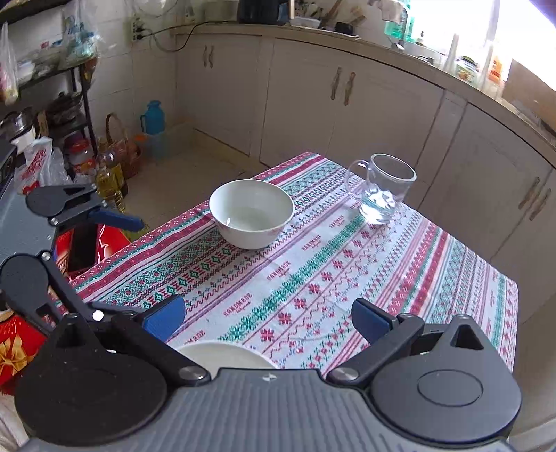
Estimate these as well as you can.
Q1. Assess if point (341,211) is at a larger distance from the camera than point (257,114). (Y/N)
A1. N.

Q2. Assess if point (205,259) is at a larger distance from the camera than point (311,36). (Y/N)
A2. N.

Q3. Assess if point (409,37) is at a larger distance from the camera than point (432,142). (Y/N)
A3. Y.

Q4. What's the camera depth reading for point (106,90)? Report lengths in millimetres. Number only.
A4. 1174

Q5. Taking depth into account, what's the distance between point (311,36) and point (409,37)? Report lengths in millimetres. Number only.
A5. 641

Q6. need distance point (341,211) to point (106,90)
Report lengths in millimetres. Number only.
A6. 1605

